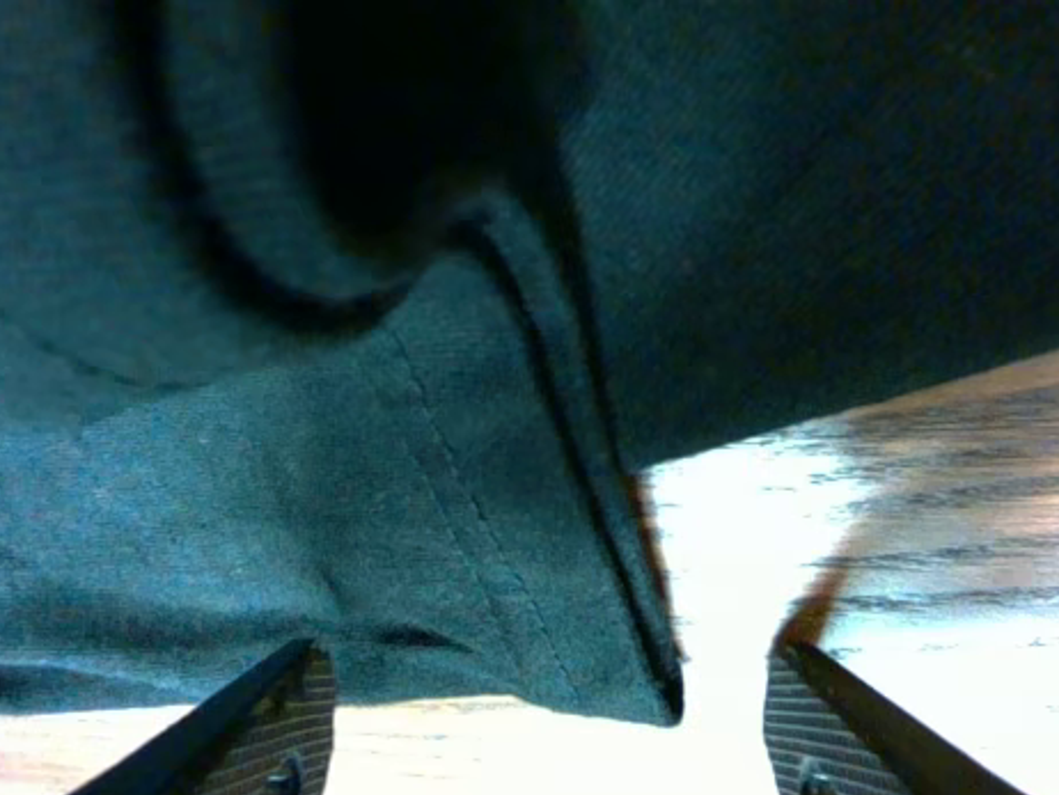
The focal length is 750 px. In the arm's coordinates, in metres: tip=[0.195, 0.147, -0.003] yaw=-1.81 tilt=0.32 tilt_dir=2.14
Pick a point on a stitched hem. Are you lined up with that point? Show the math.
Stitched hem: at (487, 505)
Spot straight below the gripper: (559, 635)
Offset right in the image: about -0.009 m
Offset up in the image: about 0.021 m
Image right, in the arm's axes = (cos(yaw), sin(yaw)) = (cos(-1.81), sin(-1.81)) = (-0.237, -0.972)
Image up, in the arm's axes = (-sin(yaw), cos(yaw)) = (0.972, -0.237)
Move = offset right * image right + offset up * image up = -0.009 * (-0.237, -0.972) + 0.021 * (0.972, -0.237) = (0.023, 0.004) m
Target = tip + move = (0.195, 0.147) + (0.023, 0.004) = (0.218, 0.151) m
Length of the move = sqrt(0.023^2 + 0.004^2) = 0.023 m
Lined up (within 0.02 m)? 0.023 >= 0.02, so no
